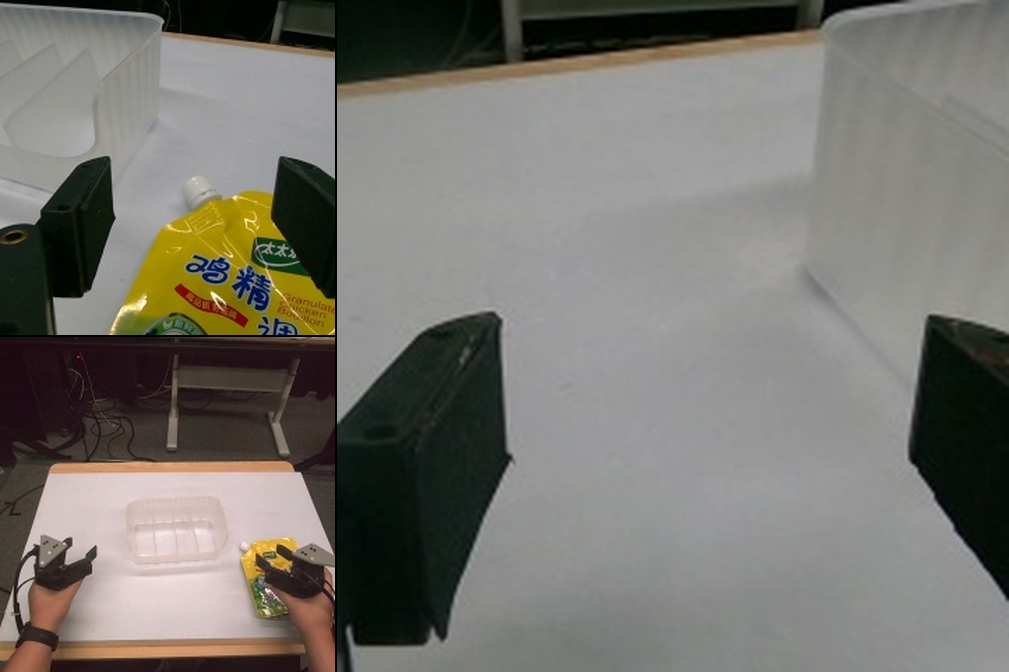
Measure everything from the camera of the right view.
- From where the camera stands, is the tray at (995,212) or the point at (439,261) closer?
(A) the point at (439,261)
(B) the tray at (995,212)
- (B)
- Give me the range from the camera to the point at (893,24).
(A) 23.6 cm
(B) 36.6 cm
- (A)
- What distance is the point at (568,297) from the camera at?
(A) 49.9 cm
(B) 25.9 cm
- (B)
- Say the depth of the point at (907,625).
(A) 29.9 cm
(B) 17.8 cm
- (B)
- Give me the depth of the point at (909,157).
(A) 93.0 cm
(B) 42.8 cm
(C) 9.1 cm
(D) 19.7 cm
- (D)
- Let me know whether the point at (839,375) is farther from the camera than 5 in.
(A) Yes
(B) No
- (A)
